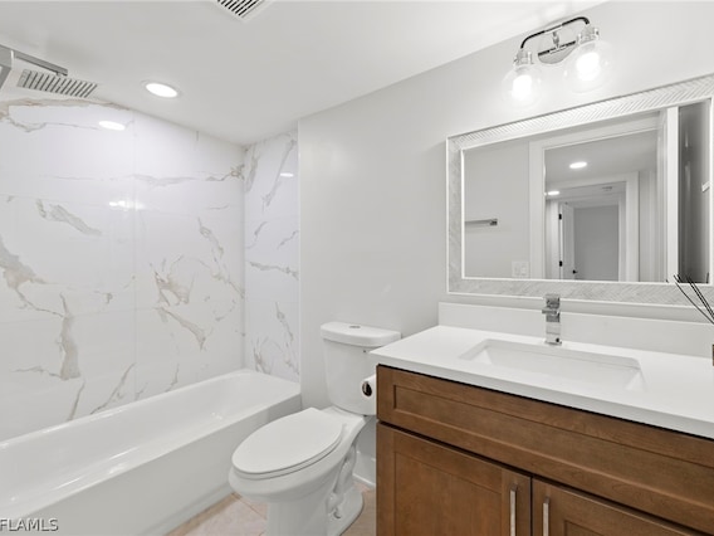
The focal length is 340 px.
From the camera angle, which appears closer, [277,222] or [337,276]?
[337,276]

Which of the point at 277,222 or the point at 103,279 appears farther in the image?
the point at 277,222

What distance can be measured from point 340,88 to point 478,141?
808mm

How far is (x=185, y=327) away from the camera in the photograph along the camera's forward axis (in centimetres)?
237

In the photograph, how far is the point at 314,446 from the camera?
137cm

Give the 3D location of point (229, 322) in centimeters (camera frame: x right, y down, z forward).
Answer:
(-98, 42, 265)

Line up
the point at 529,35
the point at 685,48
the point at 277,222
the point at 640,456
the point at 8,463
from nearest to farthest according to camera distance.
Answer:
the point at 640,456
the point at 685,48
the point at 529,35
the point at 8,463
the point at 277,222

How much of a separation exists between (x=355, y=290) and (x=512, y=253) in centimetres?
85

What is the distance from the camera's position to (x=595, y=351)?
1.09 metres

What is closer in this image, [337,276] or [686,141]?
[686,141]

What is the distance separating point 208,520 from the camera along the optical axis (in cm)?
167

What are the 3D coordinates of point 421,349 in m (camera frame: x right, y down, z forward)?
(0.23, 0.28, 1.17)

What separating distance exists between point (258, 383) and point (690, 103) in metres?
2.69

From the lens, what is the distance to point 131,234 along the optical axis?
214 centimetres

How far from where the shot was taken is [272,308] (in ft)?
8.45

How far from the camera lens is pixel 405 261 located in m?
1.71

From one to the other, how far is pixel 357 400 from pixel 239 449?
57 cm

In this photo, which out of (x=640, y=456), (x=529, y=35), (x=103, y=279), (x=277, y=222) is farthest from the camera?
(x=277, y=222)

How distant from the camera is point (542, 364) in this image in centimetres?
116

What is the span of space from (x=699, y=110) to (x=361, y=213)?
1.37 metres

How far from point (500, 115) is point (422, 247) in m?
0.66

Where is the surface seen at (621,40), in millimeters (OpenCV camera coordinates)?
(925, -792, 1142)

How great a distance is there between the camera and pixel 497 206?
4.77 feet
